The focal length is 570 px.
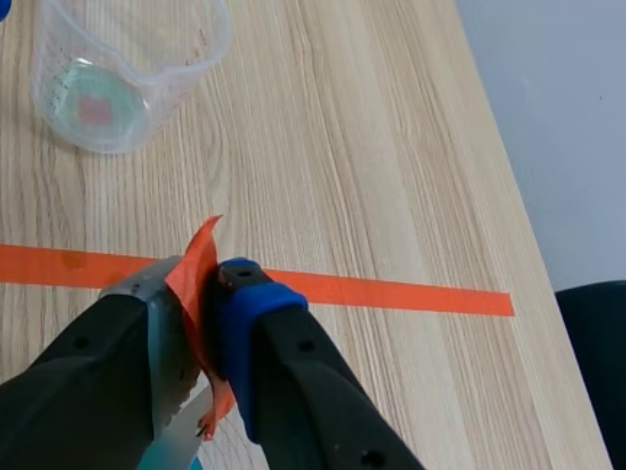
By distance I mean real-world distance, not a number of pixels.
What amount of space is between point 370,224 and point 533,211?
747 millimetres

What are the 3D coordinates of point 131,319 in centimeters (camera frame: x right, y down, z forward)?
(-3.2, 1.5, 9.7)

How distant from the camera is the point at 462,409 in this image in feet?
1.278

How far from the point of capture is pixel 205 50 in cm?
30.2

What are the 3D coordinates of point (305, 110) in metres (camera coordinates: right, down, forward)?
(-0.007, -0.093, 0.434)

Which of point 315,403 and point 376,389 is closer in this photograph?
point 315,403

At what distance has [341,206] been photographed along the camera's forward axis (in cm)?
41.0

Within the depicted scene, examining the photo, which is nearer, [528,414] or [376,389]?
[376,389]

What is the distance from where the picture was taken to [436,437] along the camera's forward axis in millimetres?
367

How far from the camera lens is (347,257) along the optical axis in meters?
0.391

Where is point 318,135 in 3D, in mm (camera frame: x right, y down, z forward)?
(3, -73, 429)

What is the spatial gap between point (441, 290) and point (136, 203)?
0.762ft

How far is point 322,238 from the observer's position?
0.386 metres

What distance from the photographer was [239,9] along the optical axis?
44.4 cm

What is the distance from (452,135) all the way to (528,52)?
453 mm

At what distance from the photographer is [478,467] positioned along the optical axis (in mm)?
376

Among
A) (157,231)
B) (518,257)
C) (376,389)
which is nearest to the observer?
(157,231)

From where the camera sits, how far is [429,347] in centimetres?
39.7

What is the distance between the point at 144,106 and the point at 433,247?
9.98 inches

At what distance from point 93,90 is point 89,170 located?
5.4 cm

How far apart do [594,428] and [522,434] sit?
8.7cm

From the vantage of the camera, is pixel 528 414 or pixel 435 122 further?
pixel 435 122

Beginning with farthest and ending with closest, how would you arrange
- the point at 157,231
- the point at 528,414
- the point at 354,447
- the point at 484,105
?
the point at 484,105, the point at 528,414, the point at 157,231, the point at 354,447
